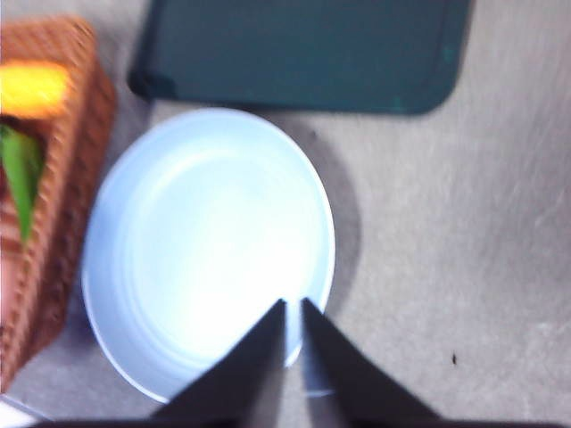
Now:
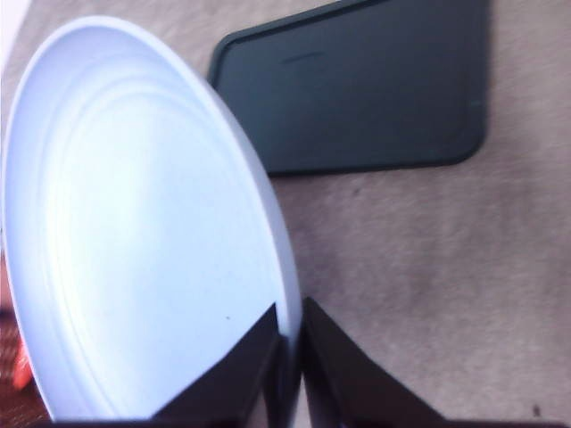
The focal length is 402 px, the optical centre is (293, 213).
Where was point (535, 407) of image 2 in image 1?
[454, 356]
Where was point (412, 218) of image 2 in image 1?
[367, 167]
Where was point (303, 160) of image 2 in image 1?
[259, 90]
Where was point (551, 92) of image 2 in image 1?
[525, 49]
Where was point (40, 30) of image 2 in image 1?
out of view
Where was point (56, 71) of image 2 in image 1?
out of view
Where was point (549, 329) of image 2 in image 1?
[477, 289]
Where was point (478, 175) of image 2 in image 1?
[438, 130]
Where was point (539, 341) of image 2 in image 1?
[467, 299]
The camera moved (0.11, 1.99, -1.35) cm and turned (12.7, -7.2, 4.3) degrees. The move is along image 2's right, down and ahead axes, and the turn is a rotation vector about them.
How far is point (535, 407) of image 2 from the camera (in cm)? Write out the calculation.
Match in image 1: (454, 356)
Lens distortion: small
Corrected for the turn = (454, 356) rotated by (-12.7, 7.2, -4.3) degrees = (556, 464)
Shift in y = 464 - 407 = 57 px
Pixels from centre = 464 - 213 = 251 px
Depth = (focal length × move down - pixels from centre × move ahead) / shift = (402 × 1.99 - 251 × (-1.35)) / 57 = (799.98 - (-338.85)) / 57 = 1138.83 / 57 = 20.0 cm
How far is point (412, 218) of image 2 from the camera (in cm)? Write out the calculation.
Match in image 1: (367, 167)
Lens distortion: small
Corrected for the turn = (367, 167) rotated by (-12.7, 7.2, -4.3) degrees = (420, 249)
Shift in y = 249 - 218 = 31 px
Pixels from centre = 249 - 213 = 36 px
Depth = (focal length × move down - pixels from centre × move ahead) / shift = (402 × 1.99 - 36 × (-1.35)) / 31 = (799.98 - (-48.6)) / 31 = 848.58 / 31 = 27.4 cm
